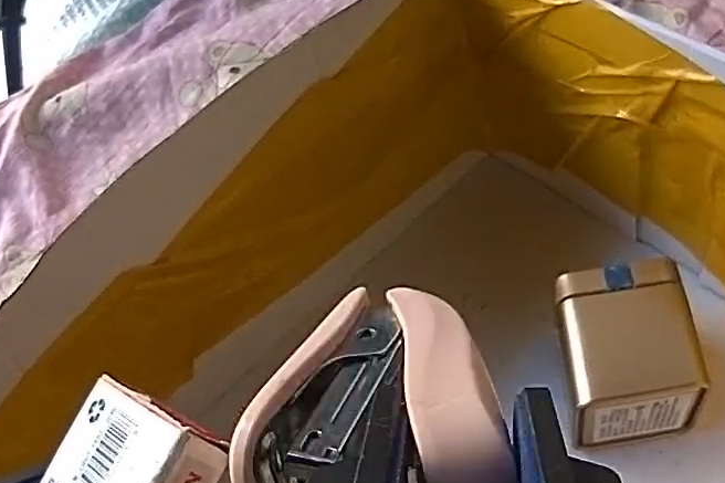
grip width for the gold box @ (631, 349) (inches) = 1.8
